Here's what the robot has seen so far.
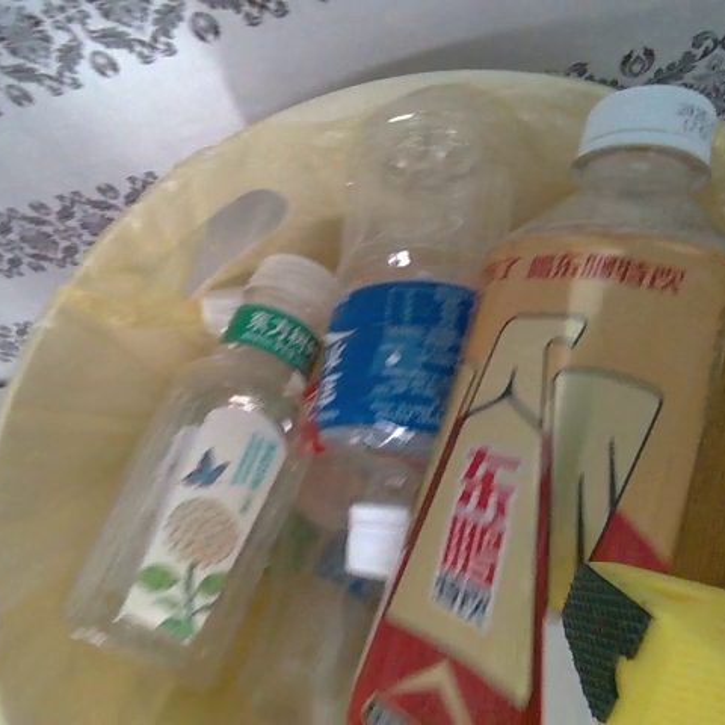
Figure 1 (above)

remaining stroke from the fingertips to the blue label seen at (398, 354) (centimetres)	9.3
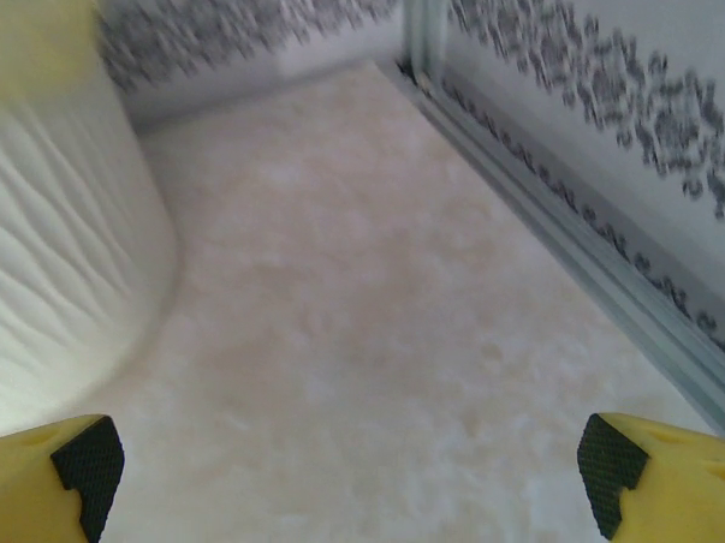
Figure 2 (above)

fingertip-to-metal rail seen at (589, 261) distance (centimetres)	30.8
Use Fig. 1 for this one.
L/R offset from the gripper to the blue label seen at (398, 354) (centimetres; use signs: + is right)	3.6
